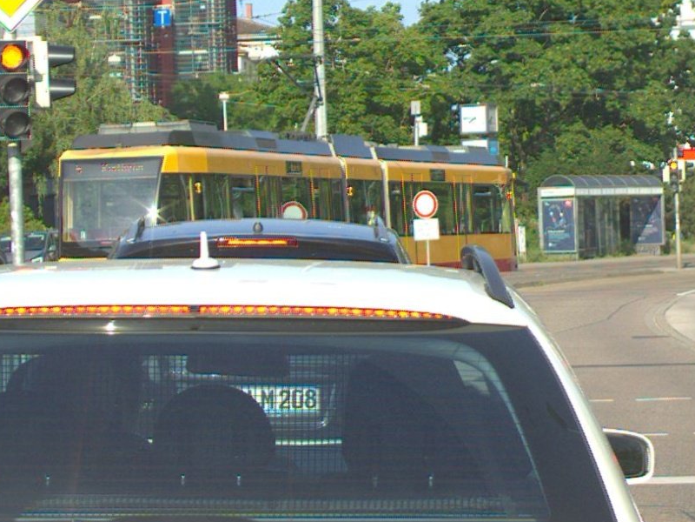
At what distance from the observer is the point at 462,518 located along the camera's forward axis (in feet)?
14.8

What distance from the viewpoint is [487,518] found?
14.9ft

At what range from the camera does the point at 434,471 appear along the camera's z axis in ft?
14.6

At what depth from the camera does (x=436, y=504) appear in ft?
15.0
